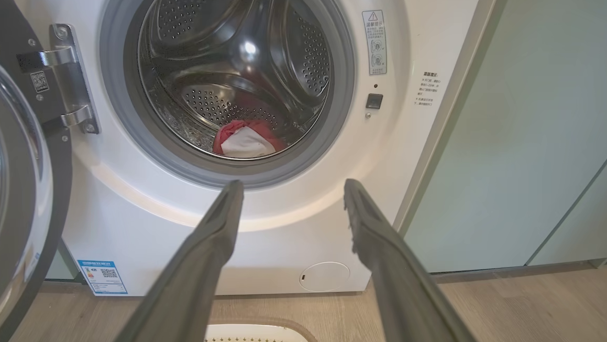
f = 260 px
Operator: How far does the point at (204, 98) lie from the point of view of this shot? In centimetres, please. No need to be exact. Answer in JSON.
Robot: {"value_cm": 61}
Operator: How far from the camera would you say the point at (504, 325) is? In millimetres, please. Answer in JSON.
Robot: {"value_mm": 624}
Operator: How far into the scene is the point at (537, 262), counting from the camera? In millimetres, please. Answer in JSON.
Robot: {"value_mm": 688}
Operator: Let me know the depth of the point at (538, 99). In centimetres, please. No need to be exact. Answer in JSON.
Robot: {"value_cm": 40}
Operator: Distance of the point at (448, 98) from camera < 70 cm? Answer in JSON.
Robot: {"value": true}
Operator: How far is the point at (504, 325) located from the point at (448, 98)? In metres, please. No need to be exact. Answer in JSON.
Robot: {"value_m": 0.61}
